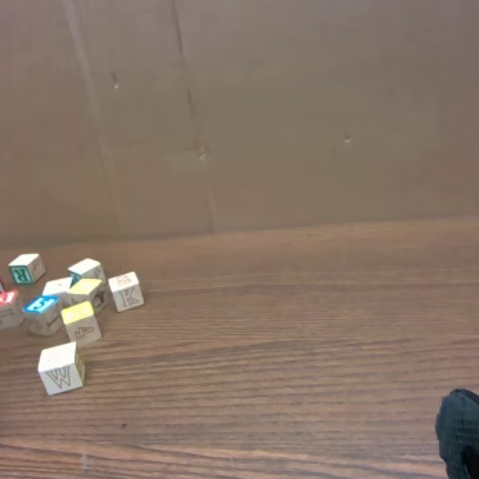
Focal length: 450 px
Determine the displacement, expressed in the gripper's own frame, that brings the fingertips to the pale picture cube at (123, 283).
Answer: left: 4.5 inches / down: 6.7 inches / forward: 14.2 inches
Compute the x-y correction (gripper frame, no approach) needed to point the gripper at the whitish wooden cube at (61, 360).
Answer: left: 5.6 inches / down: 7.0 inches
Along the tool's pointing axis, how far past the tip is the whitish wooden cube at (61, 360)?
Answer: 9.3 inches
